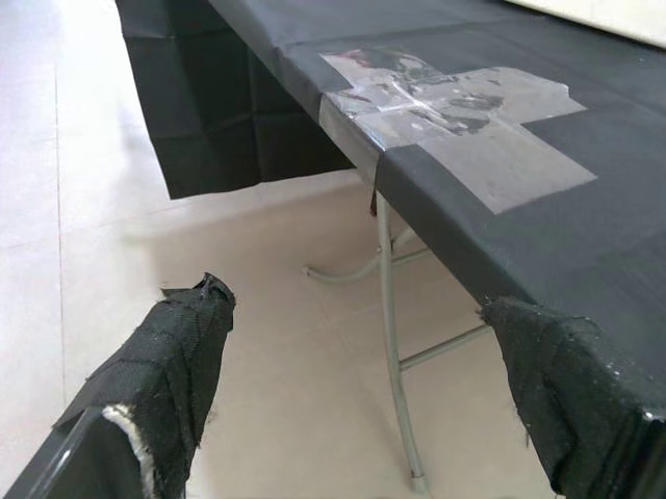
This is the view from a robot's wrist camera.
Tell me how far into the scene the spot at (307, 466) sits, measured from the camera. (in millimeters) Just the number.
762
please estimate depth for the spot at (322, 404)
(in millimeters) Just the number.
835
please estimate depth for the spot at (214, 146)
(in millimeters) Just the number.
944
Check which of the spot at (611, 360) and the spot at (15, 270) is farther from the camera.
spot at (15, 270)
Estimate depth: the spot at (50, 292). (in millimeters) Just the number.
1006
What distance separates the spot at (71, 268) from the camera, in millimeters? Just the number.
1062
